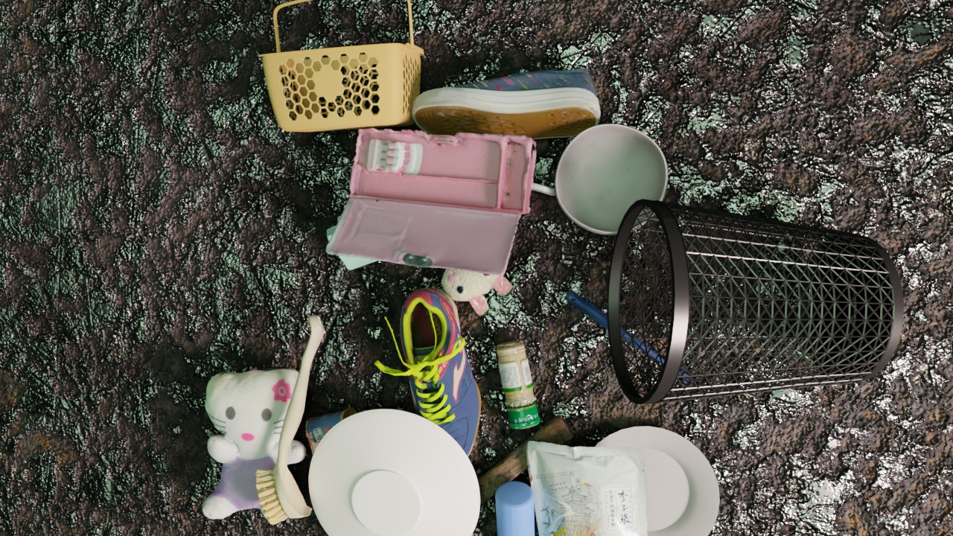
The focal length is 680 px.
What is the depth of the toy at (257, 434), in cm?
92.6
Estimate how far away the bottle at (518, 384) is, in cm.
88.0
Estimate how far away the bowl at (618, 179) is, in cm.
83.9
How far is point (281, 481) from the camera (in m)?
0.84
